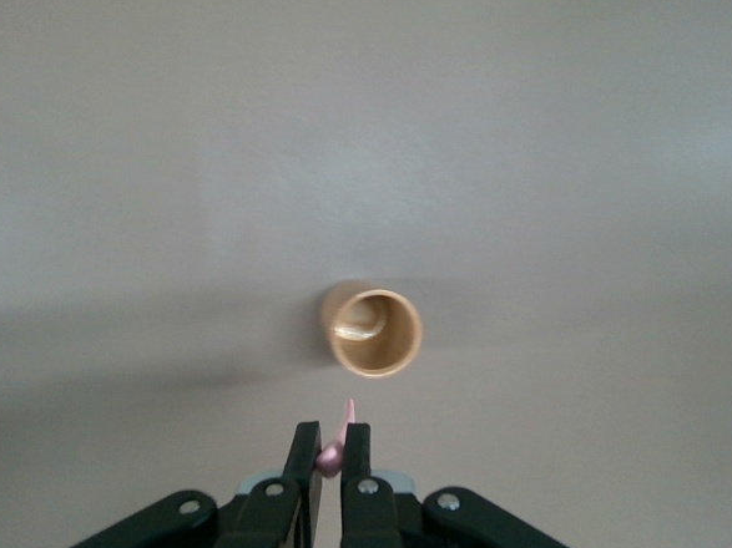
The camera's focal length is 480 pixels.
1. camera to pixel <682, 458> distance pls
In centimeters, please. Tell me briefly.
Looks like 64.2 centimetres.
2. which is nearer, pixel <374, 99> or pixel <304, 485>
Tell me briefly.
Looks like pixel <304, 485>.
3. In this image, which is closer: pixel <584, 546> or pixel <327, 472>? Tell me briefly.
Should be pixel <327, 472>.
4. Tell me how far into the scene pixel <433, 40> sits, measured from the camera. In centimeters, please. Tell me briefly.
It's 53.2 centimetres away.
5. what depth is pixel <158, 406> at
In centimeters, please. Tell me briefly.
The depth is 52.6 centimetres.
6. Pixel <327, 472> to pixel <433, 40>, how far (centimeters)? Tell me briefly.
About 51.0 centimetres.
